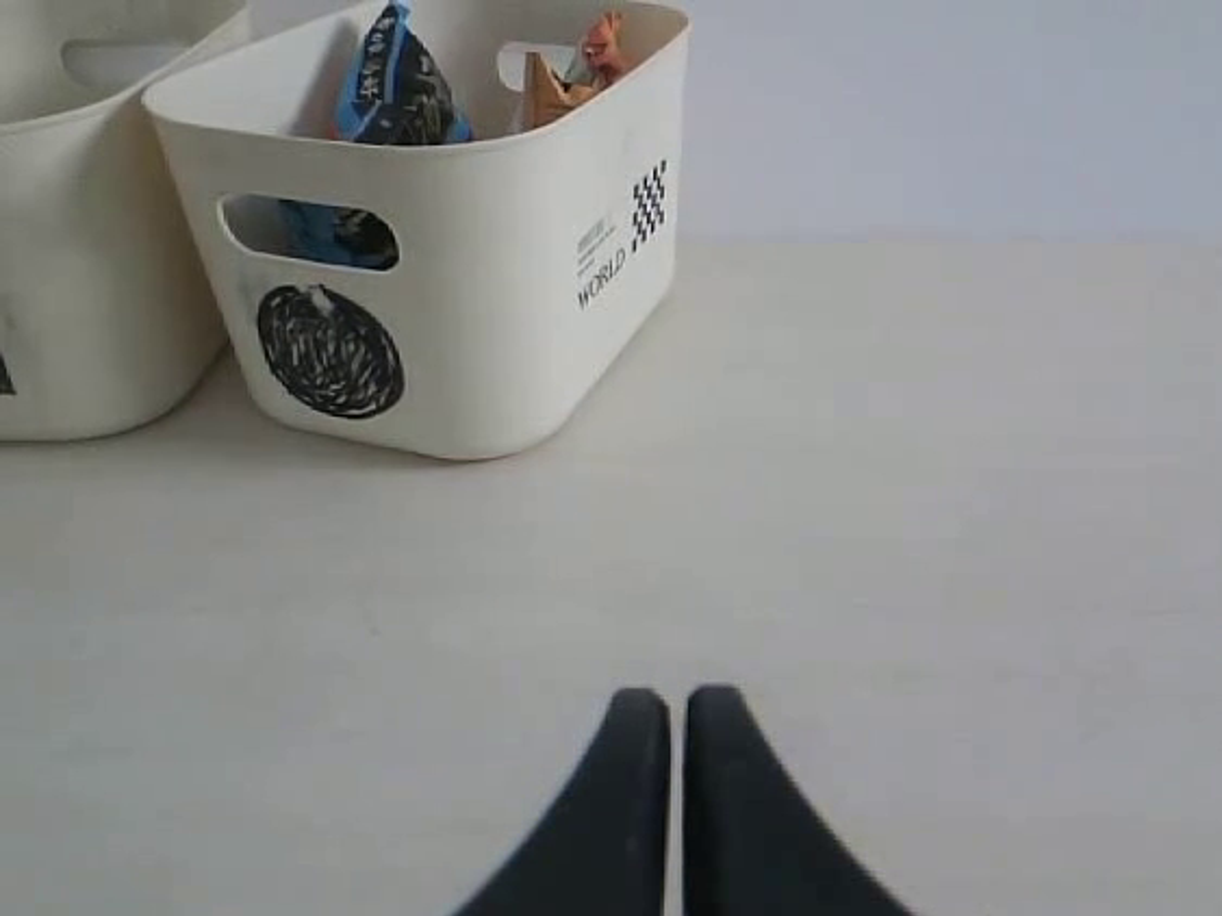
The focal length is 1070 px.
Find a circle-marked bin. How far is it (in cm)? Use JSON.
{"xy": [465, 352], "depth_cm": 42.9}
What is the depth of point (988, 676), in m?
0.365
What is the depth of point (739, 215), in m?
0.660
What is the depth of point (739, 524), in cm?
43.4
